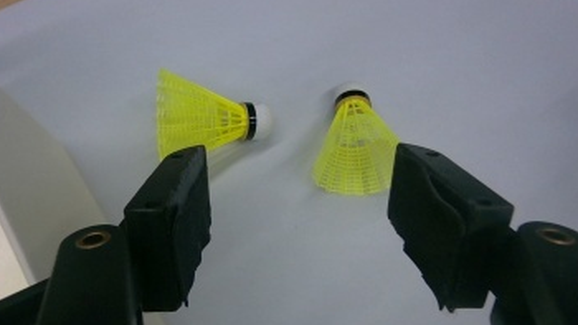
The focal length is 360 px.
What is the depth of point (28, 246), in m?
0.096
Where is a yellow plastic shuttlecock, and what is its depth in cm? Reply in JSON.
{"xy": [352, 172], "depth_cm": 25.9}
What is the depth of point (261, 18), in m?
0.303
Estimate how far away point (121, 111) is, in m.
0.266
